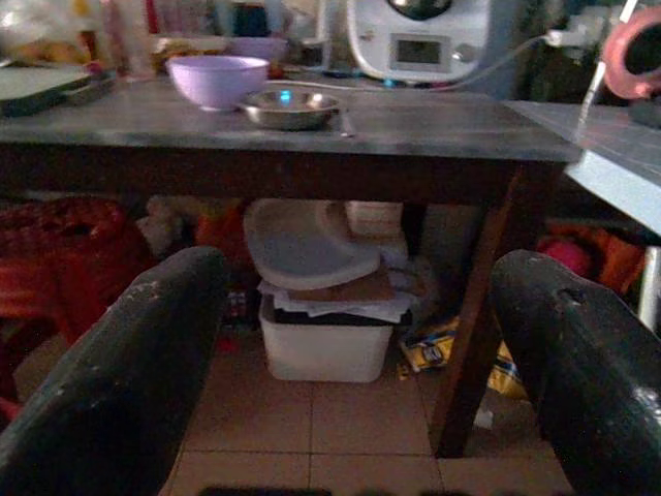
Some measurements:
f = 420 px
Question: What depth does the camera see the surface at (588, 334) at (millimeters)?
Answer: Close to 65 millimeters.

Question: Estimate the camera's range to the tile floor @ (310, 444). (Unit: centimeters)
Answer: Roughly 93.8 centimeters from the viewpoint.

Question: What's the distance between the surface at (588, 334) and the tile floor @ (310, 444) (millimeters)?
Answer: It comes to 976 millimeters.

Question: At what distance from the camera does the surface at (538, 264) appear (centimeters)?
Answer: About 8.6 centimeters.

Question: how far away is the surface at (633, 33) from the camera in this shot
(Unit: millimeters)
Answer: The surface at (633, 33) sits about 705 millimeters away.

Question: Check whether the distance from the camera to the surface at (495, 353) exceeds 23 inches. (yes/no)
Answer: Yes.

